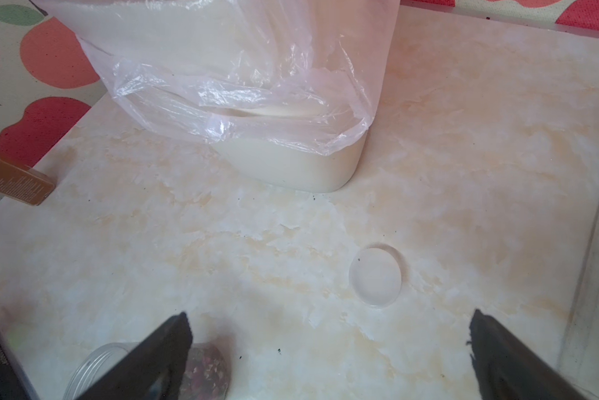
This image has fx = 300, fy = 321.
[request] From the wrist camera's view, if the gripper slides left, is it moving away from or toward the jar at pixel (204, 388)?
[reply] Toward.
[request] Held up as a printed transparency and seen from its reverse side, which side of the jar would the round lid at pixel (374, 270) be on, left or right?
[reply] Left.
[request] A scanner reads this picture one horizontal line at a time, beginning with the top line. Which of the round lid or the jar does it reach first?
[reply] The round lid.
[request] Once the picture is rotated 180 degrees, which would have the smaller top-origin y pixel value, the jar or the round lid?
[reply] The jar.
